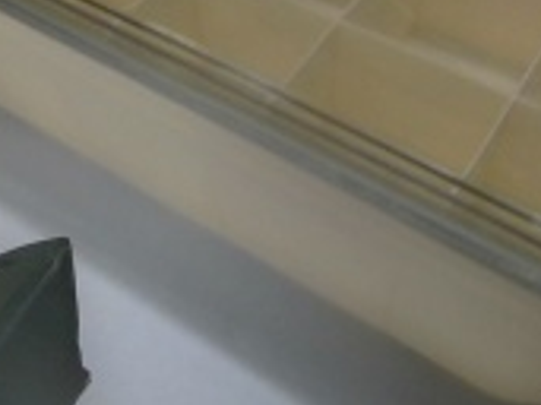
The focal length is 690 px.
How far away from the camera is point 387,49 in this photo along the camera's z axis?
204 mm

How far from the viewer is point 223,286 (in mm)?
215

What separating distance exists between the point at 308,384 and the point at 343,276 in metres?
0.03

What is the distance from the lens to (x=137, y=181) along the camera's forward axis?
0.748ft

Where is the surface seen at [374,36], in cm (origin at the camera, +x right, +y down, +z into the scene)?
(3.1, -4.9, 20.4)

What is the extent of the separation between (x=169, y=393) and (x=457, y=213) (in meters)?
0.10

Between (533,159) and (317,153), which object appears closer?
(317,153)

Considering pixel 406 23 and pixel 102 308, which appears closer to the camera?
pixel 102 308

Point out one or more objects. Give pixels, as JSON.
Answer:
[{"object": "clear lid", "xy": [422, 30]}]

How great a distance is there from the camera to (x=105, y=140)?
0.715ft

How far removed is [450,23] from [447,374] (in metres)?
0.14

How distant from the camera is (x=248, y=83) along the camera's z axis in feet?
0.51

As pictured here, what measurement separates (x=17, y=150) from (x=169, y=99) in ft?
0.37

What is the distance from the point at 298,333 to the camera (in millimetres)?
205

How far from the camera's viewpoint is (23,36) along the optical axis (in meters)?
0.20

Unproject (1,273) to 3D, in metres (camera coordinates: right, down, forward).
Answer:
(-0.033, 0.009, 0.085)

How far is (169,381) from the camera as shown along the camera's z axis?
19.8 cm

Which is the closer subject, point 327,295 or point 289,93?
point 289,93
